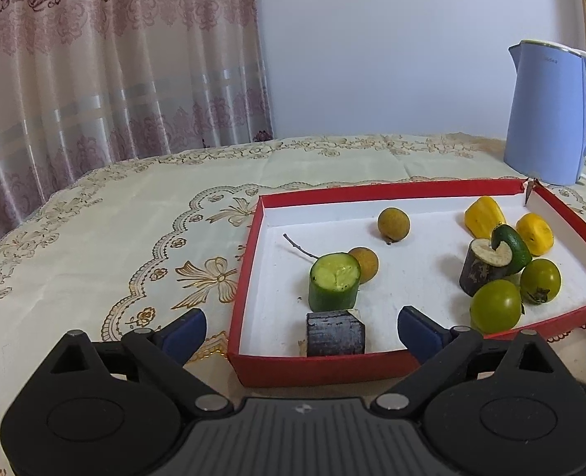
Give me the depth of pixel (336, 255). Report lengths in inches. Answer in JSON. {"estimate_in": 7.8}
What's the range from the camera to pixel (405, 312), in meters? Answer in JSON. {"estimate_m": 0.127}
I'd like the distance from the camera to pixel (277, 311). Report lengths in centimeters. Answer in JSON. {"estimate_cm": 21.0}
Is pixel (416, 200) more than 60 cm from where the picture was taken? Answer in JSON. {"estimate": false}
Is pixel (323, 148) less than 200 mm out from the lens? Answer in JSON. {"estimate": false}
